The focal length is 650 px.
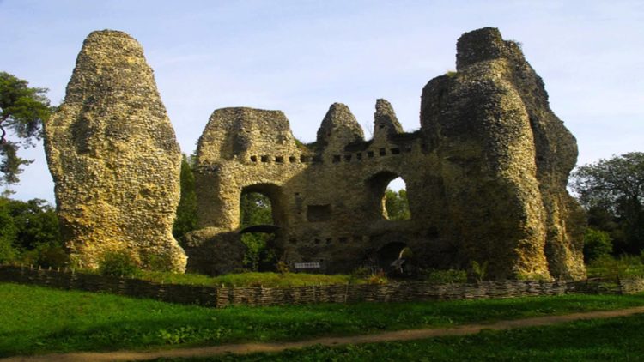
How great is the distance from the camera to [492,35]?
28.3 m

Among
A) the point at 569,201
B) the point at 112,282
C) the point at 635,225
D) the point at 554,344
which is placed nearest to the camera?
the point at 554,344

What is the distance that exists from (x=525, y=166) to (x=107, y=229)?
1549 cm

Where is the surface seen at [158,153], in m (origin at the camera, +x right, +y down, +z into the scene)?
(-5.86, -1.00, 23.17)

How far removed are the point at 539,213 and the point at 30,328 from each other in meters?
18.1

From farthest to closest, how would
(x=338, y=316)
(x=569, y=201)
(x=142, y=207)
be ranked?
(x=569, y=201) → (x=142, y=207) → (x=338, y=316)

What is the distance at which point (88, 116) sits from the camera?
73.9 feet

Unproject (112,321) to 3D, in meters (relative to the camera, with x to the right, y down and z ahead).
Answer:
(-4.54, 3.03, 13.98)

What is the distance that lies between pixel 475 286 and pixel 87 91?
48.9ft

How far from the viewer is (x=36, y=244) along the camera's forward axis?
3225 cm

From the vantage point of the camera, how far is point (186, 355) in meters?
11.2

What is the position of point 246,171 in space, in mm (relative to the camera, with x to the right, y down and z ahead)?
(-3556, -422, 30266)

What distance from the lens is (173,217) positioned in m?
23.0

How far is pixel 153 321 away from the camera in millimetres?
13789

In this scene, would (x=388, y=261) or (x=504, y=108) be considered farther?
(x=388, y=261)

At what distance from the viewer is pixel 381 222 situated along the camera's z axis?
30250 mm

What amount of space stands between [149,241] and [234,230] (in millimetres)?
6971

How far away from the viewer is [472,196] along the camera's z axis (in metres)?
25.0

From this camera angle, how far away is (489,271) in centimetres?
2400

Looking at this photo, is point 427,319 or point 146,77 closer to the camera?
point 427,319

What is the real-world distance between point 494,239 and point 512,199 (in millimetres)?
1648

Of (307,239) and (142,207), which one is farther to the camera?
(307,239)

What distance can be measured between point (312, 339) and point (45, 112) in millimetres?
25537
